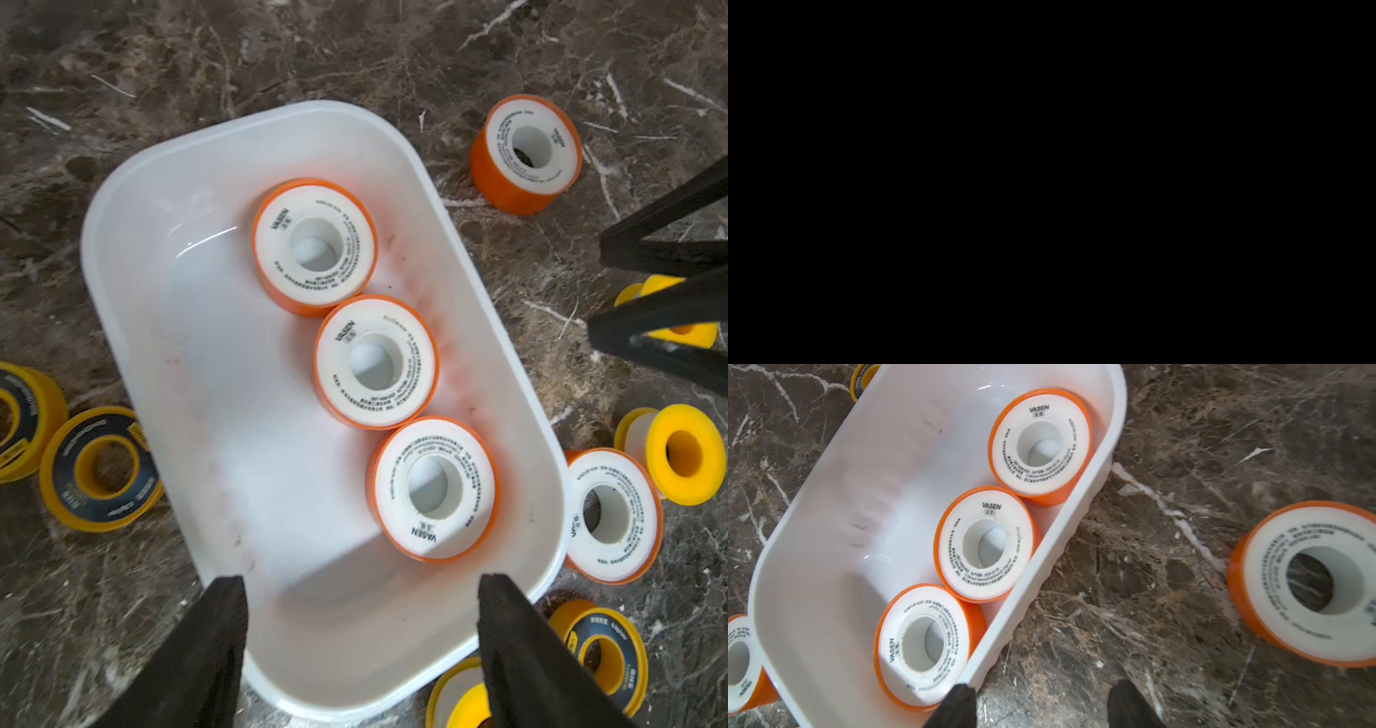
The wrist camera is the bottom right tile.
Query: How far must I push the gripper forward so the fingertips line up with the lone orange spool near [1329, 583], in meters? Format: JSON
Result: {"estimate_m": 0.067}
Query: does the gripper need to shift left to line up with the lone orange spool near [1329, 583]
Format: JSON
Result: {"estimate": false}
